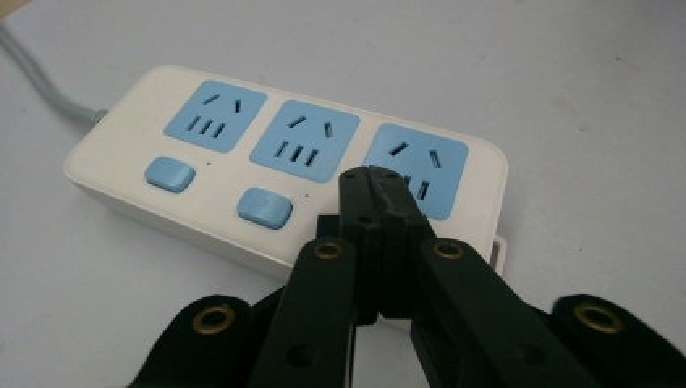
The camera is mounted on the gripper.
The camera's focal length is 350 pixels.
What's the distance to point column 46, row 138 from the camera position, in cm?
The camera is 19.1 centimeters from point column 46, row 138.
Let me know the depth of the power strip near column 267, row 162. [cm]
Roughly 13.2 centimeters from the viewpoint.
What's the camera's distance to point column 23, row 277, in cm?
Somewhere near 15.0 centimeters.
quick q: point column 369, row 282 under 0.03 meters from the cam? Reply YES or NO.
NO
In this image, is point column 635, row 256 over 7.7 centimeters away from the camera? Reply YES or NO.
YES
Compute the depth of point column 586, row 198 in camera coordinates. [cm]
Roughly 14.4 centimeters from the viewpoint.
